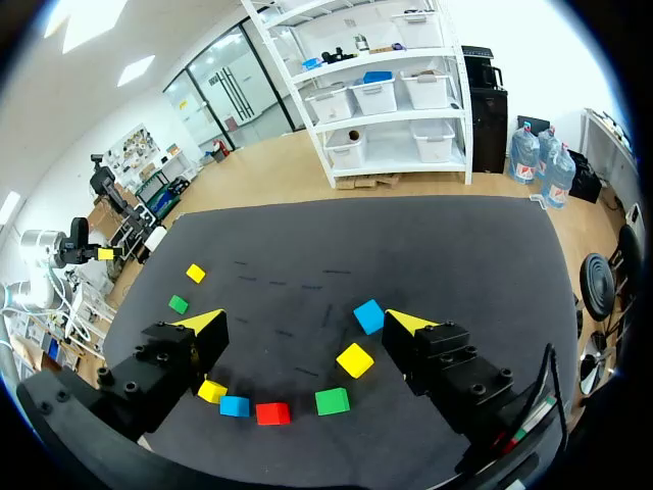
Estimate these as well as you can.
From where the picture was taken, point x=383, y=139 is about 1.72 metres away.
Going straight from point x=383, y=139 to point x=362, y=315 covers 1.86 metres.
The 3D distance between point x=322, y=121 and point x=196, y=189 comes to 2.88 metres.
The distance from the camera to point x=379, y=120 is 1.20 metres.
The extra depth of point x=196, y=189 over point x=362, y=315 is 3.09 metres.
Of the pair point x=322, y=121 and point x=207, y=401, the one farther out is point x=322, y=121.
The image puts point x=391, y=290 at a depth of 0.28 metres.
